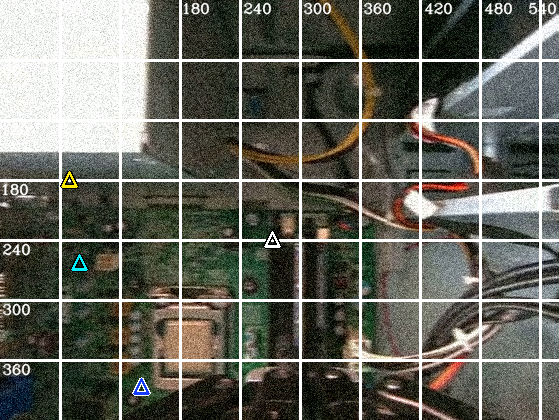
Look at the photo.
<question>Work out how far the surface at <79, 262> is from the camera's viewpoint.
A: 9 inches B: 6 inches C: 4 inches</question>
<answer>A: 9 inches</answer>
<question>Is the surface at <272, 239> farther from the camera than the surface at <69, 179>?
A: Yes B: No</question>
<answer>A: Yes</answer>
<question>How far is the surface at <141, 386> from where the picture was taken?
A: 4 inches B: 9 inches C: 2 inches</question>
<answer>B: 9 inches</answer>
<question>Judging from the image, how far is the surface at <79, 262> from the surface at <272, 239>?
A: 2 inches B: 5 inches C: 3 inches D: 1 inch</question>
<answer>B: 5 inches</answer>
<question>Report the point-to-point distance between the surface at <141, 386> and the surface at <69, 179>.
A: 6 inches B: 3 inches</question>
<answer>A: 6 inches</answer>
